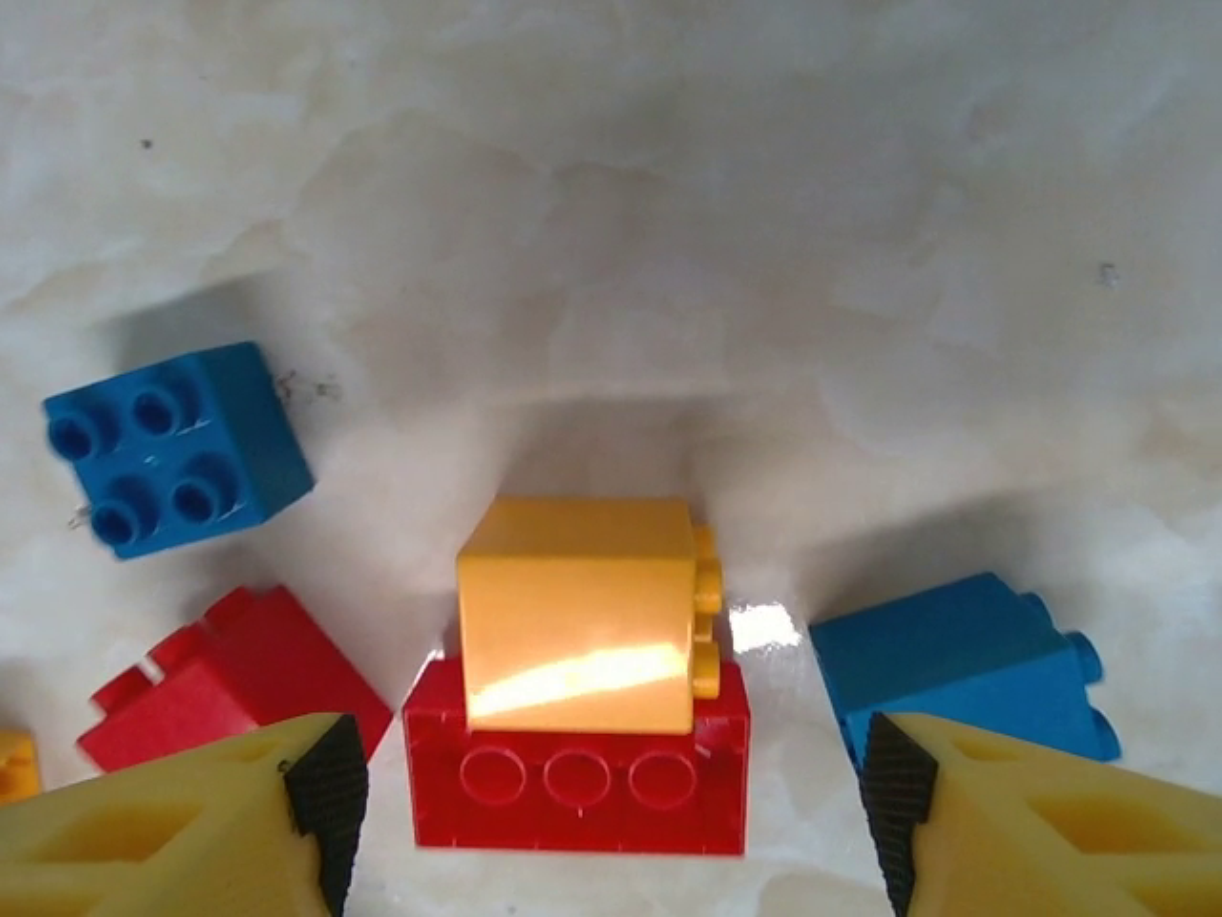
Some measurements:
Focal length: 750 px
### Measuring horizontal pixel position from the image's left edge, is the yellow brick at (x=587, y=597) nearer to that edge than the blue lego at (x=180, y=447)?
[A] yes [B] no
B

### If I tell someone standing where the camera is to look right of the blue lego at (x=180, y=447) to find the yellow brick at (x=587, y=597), is that correct advice?
[A] yes [B] no
A

### Suppose a haze effect is added that grows stronger toward the bottom of the picture; which of the yellow brick at (x=587, y=597) or the blue lego at (x=180, y=447) looks hazier?
[A] the yellow brick [B] the blue lego
A

